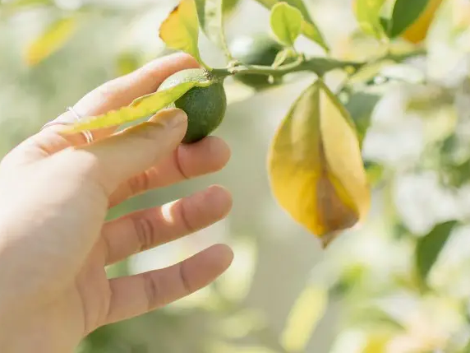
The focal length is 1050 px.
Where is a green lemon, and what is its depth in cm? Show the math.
Position in the image: (199, 103)
Edges: (188, 69), (209, 134)
Apparent size = √((209 − 188)² + (134 − 69)²) = 68 px
Actual size ≈ 2.9 cm
Depth = focal length × actual size / apparent size = 1050 × 2.9 / 68 = 44.8 cm
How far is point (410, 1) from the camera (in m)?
0.48
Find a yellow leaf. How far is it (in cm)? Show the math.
Position in the image: (318, 165)
Edges: (308, 88), (329, 243)
Apparent size = √((329 − 308)² + (243 − 88)²) = 156 px
Actual size ≈ 6.9 cm
Depth = focal length × actual size / apparent size = 1050 × 6.9 / 156 = 46.4 cm
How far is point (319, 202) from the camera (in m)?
0.47
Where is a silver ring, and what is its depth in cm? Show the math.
Position in the image: (78, 118)
Edges: (53, 119), (94, 137)
Apparent size = √((94 − 53)² + (137 − 119)²) = 45 px
Actual size ≈ 2.1 cm
Depth = focal length × actual size / apparent size = 1050 × 2.1 / 45 = 49.0 cm
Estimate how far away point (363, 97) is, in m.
0.50
